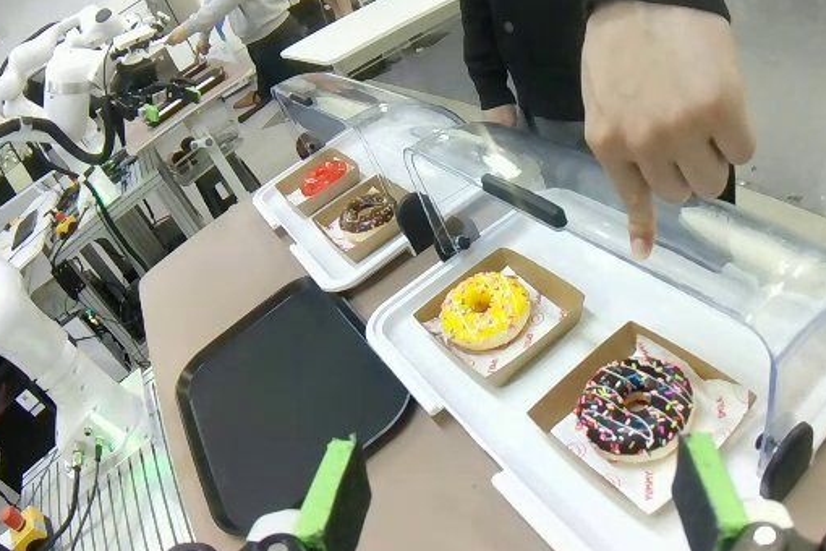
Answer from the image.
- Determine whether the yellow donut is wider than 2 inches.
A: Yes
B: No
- A
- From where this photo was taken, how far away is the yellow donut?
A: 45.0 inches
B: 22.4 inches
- B
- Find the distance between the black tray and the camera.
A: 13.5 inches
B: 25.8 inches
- B
